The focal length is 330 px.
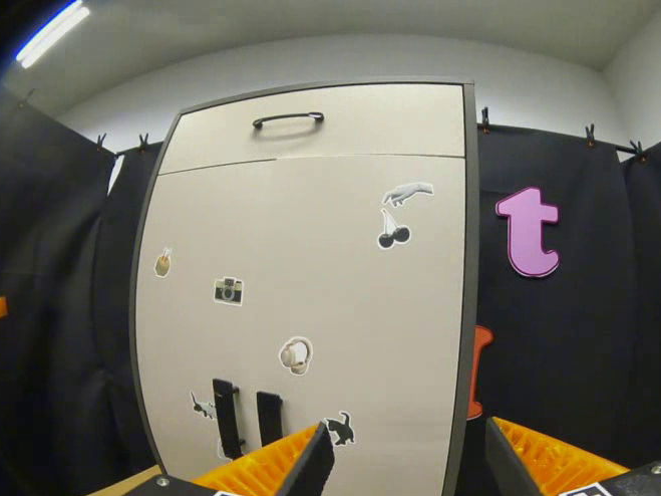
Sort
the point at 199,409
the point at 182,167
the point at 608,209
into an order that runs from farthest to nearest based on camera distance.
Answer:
the point at 608,209 > the point at 182,167 > the point at 199,409

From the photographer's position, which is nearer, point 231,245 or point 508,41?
point 231,245

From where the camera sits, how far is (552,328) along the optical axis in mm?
622

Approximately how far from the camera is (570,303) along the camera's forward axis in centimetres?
62.6

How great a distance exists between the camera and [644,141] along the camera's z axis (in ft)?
3.054

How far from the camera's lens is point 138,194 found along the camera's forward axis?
1.097 metres

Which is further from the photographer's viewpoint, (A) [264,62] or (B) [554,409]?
(A) [264,62]

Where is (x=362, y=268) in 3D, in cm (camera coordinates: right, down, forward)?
(3.8, 2.8, 38.1)

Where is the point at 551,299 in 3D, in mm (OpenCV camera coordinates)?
(538, 140, 641)

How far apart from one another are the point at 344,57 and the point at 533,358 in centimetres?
186.0

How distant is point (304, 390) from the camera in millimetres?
362

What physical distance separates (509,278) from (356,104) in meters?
0.564

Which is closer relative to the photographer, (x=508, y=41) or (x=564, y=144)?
(x=564, y=144)

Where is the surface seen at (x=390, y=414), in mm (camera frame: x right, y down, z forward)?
(63, 227, 334)

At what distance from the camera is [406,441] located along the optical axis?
1.059 feet

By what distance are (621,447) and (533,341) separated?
1.713ft

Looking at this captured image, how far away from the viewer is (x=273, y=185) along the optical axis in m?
0.458

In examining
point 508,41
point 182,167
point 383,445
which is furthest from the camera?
point 508,41

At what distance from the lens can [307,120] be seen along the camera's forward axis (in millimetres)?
481

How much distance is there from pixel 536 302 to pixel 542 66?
5.620ft

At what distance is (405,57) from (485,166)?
46.37 inches

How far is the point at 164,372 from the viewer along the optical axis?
1.461ft

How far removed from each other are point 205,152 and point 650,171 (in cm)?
121.5
